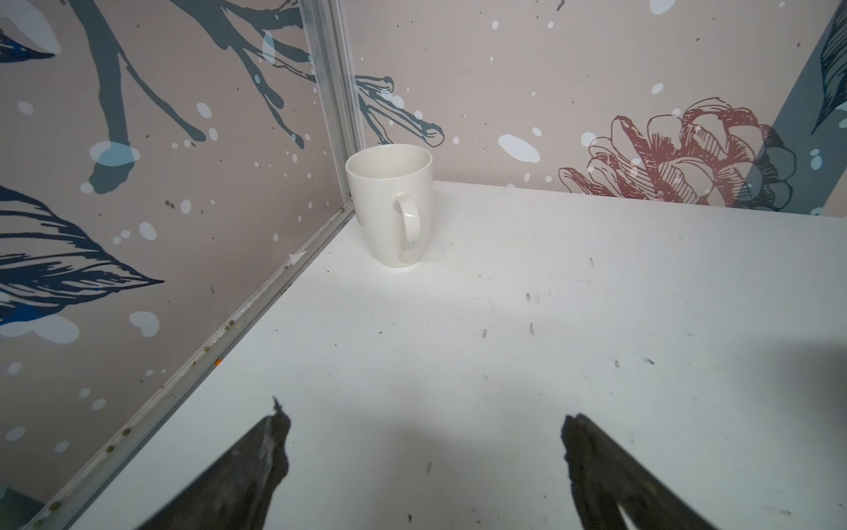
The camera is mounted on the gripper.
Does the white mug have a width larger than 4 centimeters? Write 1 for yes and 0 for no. 1
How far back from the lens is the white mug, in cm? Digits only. 26.0
